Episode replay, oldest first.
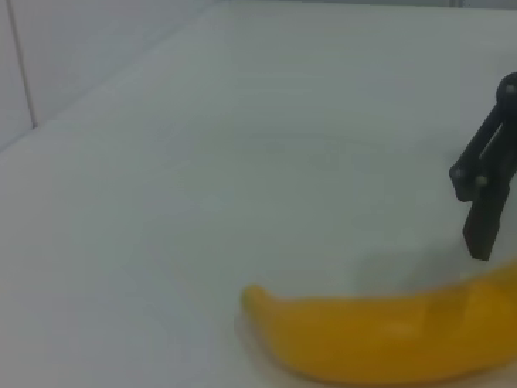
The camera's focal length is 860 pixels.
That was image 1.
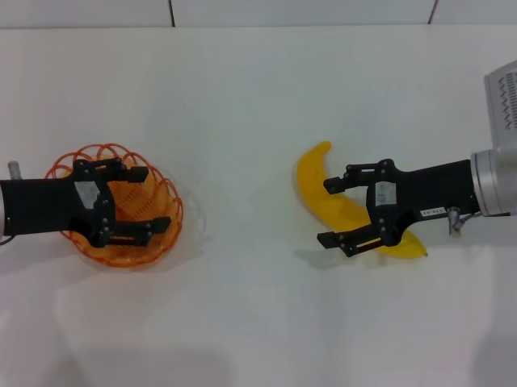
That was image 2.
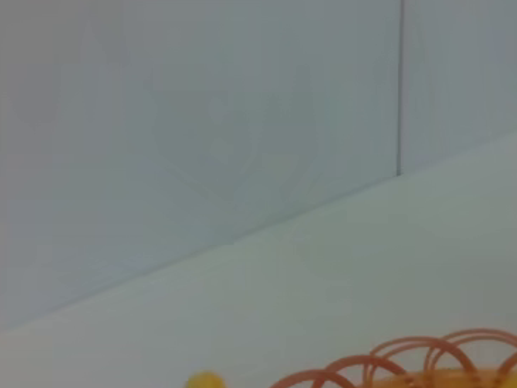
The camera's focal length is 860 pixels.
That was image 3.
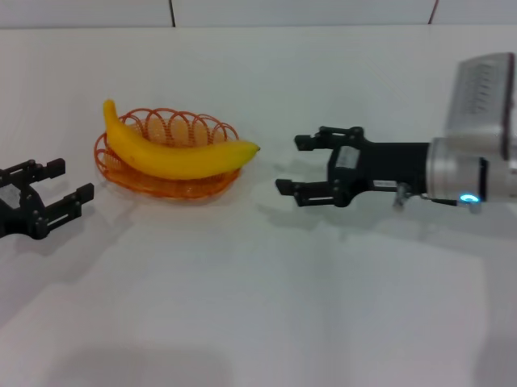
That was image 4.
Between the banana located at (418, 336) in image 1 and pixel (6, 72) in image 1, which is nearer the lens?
The banana located at (418, 336) in image 1, by the look of it.
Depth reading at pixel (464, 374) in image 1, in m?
About 0.373 m from the camera.
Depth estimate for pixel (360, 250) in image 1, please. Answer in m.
That's 0.468 m.
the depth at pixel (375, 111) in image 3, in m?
Somewhere near 0.677 m.
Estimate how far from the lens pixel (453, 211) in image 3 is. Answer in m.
Roughly 0.638 m from the viewpoint.
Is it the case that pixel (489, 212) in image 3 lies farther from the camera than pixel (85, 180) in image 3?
yes
